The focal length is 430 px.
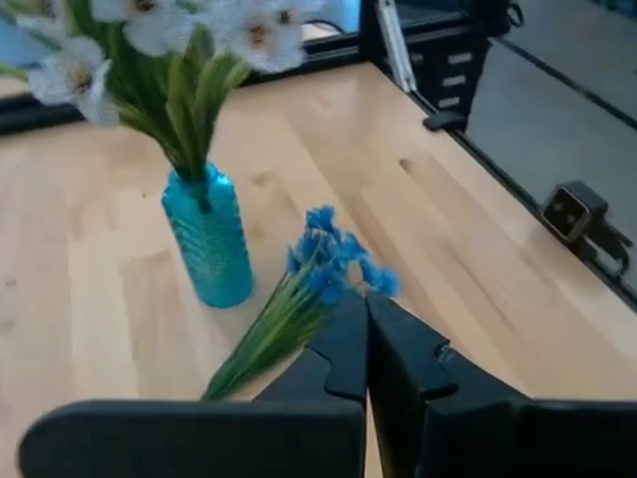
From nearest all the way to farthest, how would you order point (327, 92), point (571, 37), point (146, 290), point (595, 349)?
1. point (595, 349)
2. point (146, 290)
3. point (327, 92)
4. point (571, 37)

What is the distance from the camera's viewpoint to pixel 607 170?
2.047 metres

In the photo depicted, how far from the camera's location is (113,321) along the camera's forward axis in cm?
39.4

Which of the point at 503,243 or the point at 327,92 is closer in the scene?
the point at 503,243

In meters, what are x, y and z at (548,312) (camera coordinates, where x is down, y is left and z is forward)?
(0.068, -0.214, 0.391)

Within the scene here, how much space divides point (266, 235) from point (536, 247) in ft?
0.941

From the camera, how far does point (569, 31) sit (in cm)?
311.0

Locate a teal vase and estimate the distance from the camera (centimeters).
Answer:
(207, 246), 34.8 centimeters

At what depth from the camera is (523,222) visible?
0.470 metres

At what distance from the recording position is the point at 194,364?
1.197 feet

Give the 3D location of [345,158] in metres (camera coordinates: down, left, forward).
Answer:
(-0.103, -0.035, 0.553)

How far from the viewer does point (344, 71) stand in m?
0.712

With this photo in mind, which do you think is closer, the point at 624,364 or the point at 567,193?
the point at 624,364

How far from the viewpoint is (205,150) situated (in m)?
0.288

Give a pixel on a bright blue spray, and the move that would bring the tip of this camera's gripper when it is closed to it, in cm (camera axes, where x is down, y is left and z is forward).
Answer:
(331, 256), offset (-0.4, 0.1, 27.8)

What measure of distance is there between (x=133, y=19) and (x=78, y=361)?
0.998 ft

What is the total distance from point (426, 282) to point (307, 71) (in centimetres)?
44.7

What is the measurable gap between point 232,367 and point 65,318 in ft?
0.575

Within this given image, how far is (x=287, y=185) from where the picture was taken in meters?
0.520
